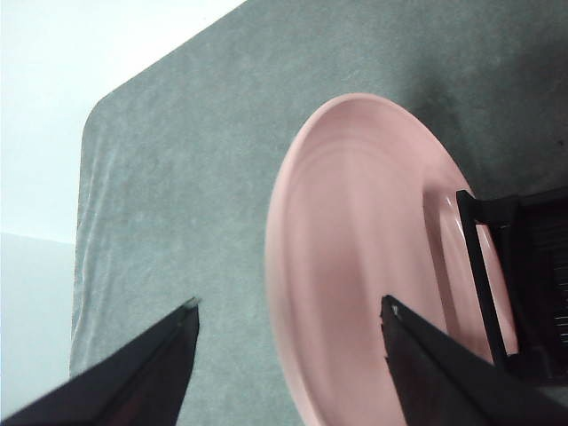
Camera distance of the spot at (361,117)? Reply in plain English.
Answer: The distance from the camera to the spot at (361,117) is 8.8 in.
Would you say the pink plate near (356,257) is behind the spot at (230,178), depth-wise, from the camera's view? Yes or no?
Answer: no
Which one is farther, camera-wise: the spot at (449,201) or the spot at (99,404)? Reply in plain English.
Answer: Measured from the camera, the farther of the spot at (449,201) and the spot at (99,404) is the spot at (449,201).
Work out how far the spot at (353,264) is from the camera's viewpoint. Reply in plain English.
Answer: The spot at (353,264) sits 8.3 in from the camera.
